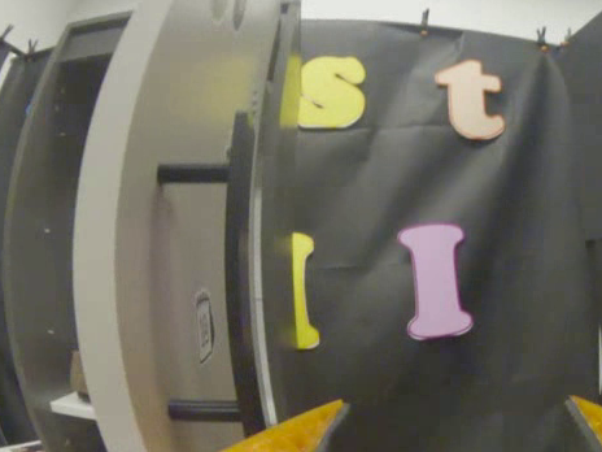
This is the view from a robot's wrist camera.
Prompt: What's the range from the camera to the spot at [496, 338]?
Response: The spot at [496, 338] sits about 97.7 cm away.

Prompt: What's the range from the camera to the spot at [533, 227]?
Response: The spot at [533, 227] sits about 101.0 cm away.

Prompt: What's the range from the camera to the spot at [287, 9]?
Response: The spot at [287, 9] sits about 54.2 cm away.

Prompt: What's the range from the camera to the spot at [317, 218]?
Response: The spot at [317, 218] sits about 107.0 cm away.

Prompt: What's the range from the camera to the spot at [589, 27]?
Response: The spot at [589, 27] sits about 90.4 cm away.

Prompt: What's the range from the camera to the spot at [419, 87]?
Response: The spot at [419, 87] sits about 110.5 cm away.

